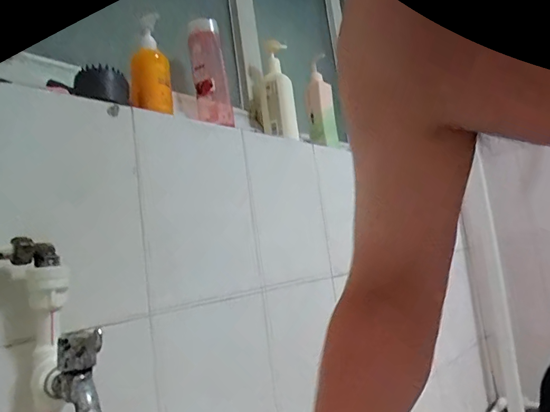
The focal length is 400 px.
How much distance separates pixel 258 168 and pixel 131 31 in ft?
1.030

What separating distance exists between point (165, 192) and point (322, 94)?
564 mm

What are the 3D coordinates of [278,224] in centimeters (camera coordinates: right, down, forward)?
(0.7, 3.4, 73.7)

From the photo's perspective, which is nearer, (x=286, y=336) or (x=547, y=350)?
(x=286, y=336)

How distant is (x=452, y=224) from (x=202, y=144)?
424 mm

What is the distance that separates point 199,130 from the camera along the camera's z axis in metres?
0.660

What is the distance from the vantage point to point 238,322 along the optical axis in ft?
2.041

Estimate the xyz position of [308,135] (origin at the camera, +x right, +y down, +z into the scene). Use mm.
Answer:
(82, -173, 994)

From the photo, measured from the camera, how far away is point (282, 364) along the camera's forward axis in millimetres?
669

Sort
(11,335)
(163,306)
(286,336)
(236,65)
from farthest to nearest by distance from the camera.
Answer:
(236,65) > (286,336) > (163,306) > (11,335)

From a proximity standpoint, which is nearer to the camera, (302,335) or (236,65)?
(302,335)

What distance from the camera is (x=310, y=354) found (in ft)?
2.331

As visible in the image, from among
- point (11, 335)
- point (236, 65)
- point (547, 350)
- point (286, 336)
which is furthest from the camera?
point (547, 350)

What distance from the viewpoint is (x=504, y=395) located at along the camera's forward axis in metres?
1.290

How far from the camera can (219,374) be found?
1.979ft

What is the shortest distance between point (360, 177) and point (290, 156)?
0.484 m

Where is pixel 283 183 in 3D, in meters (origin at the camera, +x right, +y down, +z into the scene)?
(0.016, -0.043, 0.779)

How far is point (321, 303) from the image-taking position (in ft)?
2.495

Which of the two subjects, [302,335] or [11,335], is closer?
[11,335]

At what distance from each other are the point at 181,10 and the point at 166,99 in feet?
0.658

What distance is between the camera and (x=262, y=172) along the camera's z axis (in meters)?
0.733

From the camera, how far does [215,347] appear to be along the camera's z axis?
1.956 ft

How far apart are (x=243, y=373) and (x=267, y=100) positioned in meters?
0.546
